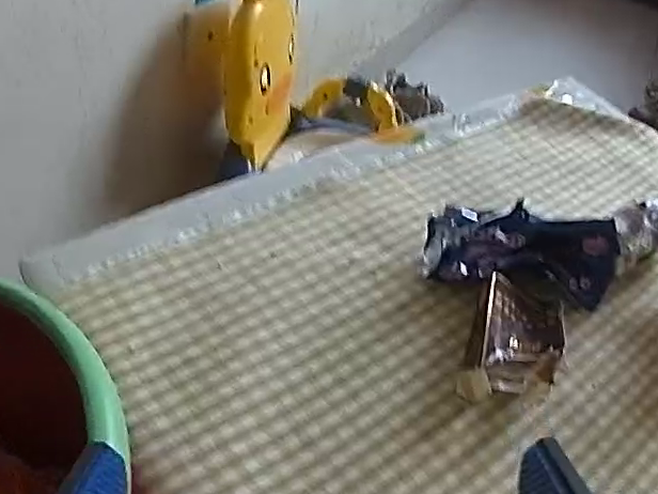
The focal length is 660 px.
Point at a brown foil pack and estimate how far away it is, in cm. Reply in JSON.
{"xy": [513, 342], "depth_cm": 34.1}
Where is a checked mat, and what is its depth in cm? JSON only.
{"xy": [331, 465], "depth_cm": 30.5}
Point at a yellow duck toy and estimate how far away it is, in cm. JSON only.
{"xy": [262, 70], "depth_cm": 77.8}
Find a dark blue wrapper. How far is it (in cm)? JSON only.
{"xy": [523, 241], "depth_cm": 38.9}
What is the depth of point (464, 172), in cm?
47.5
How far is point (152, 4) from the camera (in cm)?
66.4
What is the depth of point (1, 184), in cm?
58.5
